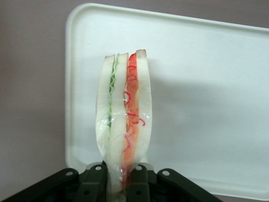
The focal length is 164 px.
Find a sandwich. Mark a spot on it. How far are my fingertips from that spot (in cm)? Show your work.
Where the fingertips would meet: pixel (123, 155), depth ≈ 16.3 cm
Sandwich: pixel (124, 122), depth ≈ 13.4 cm
Forward = object depth - fingertip depth = 13.4 - 16.3 = -2.9 cm
Right of the fingertips ≈ 0.3 cm
Down from the fingertips ≈ -3.7 cm
Distance = √(forward² + right² + down²) = √((-2.9)² + 0.3² + (-3.7)²) = 4.7 cm
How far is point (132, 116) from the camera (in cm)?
13.6
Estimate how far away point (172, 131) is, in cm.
26.0
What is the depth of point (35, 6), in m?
0.213
